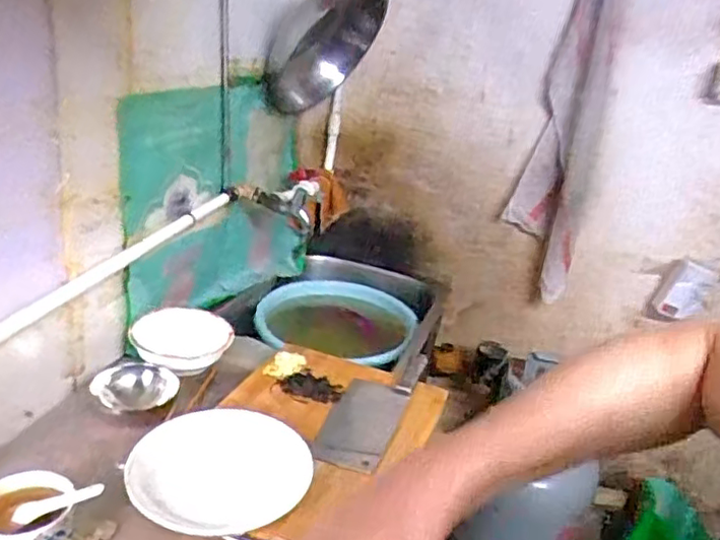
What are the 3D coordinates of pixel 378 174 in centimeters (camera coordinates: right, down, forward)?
(4.7, -24.6, 164.5)

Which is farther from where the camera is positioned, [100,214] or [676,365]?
[676,365]

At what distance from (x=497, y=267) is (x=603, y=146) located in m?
0.448

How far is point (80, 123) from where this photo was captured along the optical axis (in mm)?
784

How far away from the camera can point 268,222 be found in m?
1.292

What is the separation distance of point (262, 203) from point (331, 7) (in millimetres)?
388

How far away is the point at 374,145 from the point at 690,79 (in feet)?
2.939

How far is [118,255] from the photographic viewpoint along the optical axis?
36.16 inches

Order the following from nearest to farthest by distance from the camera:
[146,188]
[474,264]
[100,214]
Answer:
[100,214], [146,188], [474,264]

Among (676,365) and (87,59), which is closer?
(87,59)

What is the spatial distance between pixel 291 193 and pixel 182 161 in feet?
0.872

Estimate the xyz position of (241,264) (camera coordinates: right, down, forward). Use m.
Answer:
(-0.247, -0.012, 1.339)

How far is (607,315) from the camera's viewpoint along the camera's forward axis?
1610mm

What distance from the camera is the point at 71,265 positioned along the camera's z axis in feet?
2.789

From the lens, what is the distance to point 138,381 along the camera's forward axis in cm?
87.8

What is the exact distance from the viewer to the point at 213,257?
3.908 ft

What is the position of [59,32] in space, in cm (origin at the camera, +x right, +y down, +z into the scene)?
(-34.7, -27.4, 74.2)

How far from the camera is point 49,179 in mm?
769

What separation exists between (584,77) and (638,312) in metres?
0.650

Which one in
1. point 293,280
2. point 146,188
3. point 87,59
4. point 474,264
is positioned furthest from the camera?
point 474,264

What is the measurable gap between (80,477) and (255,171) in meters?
0.634

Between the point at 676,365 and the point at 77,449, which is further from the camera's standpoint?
the point at 676,365

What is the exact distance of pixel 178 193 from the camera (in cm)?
102.1
